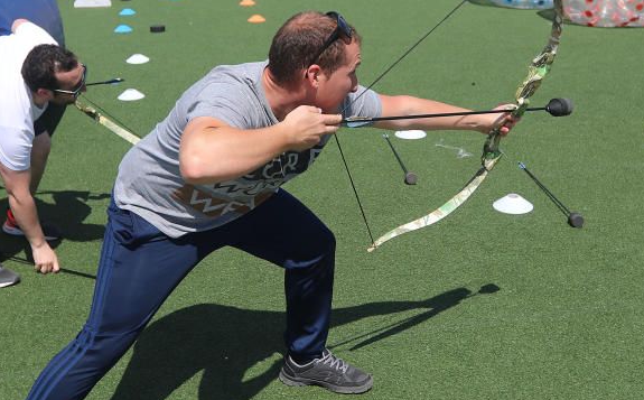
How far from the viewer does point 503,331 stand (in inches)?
163

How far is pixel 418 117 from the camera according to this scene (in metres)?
3.30

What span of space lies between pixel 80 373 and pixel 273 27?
8986 mm

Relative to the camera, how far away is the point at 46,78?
13.8 feet

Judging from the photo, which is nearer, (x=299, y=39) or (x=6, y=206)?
(x=299, y=39)

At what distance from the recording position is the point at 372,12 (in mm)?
12491

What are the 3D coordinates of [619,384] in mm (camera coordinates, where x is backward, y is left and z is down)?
(-3710, -1308, 809)

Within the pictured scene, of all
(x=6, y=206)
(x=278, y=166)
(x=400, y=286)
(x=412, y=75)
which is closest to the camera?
(x=278, y=166)

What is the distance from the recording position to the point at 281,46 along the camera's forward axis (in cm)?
269

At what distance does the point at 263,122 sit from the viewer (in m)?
2.86

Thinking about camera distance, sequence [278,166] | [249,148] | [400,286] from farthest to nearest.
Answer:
[400,286] > [278,166] > [249,148]

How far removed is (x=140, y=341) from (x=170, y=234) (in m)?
1.33

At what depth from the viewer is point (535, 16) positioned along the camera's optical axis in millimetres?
11715

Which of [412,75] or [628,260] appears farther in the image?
[412,75]

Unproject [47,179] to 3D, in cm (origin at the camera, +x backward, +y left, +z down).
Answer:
(-624, 203, -15)

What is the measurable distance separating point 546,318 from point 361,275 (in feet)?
3.47

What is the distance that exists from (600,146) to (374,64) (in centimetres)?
336

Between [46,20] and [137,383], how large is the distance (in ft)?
14.1

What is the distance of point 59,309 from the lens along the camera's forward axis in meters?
4.47

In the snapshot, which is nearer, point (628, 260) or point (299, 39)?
point (299, 39)

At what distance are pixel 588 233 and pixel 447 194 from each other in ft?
3.46

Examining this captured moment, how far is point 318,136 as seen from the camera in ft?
8.46

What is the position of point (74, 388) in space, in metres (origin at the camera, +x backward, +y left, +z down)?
(-3.02, 0.87, 0.66)
